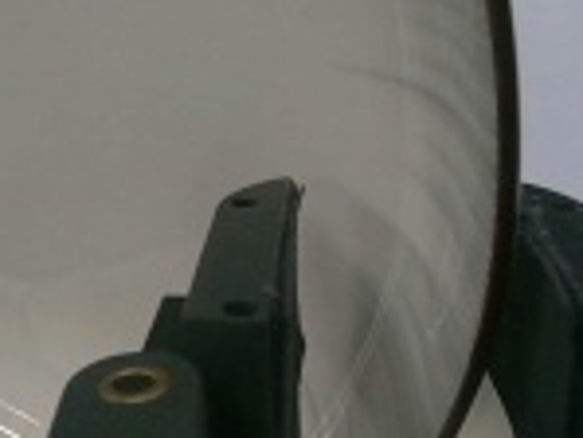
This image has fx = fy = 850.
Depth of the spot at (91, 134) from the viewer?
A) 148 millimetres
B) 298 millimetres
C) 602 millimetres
A)
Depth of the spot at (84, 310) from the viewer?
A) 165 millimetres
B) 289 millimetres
A)
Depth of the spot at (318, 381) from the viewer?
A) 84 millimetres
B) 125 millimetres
B)
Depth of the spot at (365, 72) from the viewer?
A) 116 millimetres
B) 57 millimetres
A)
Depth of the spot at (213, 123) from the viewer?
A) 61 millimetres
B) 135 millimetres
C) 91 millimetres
B)
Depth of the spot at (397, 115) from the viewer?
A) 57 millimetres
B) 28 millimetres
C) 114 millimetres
C)
